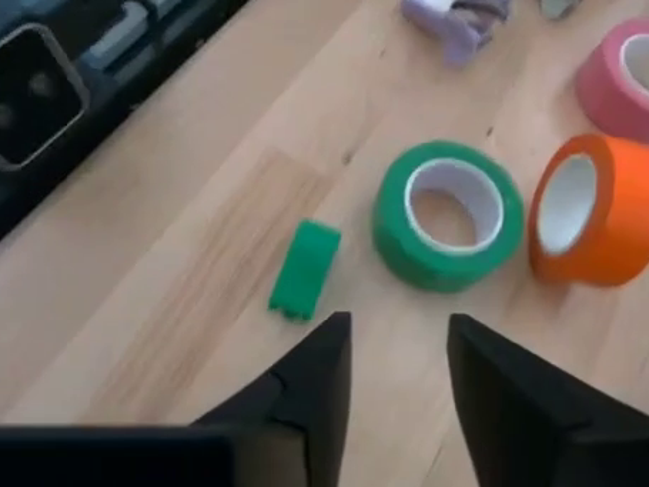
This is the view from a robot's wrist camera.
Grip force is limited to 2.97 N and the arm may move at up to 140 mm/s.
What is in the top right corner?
It is a pink roll of tape.
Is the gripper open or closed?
The gripper is open.
How far is the green tape roll at (447, 213) laterally from where the fingertips are, in cm? Number only. Count right as positive.
2.8
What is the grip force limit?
2.97 N
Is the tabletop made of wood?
Yes, it looks like wood.
How far is the pink roll at (642, 79) displaced vertically from the end effector's aim, in the end effector frame, in cm? Number only. Count up as positive.
5.9
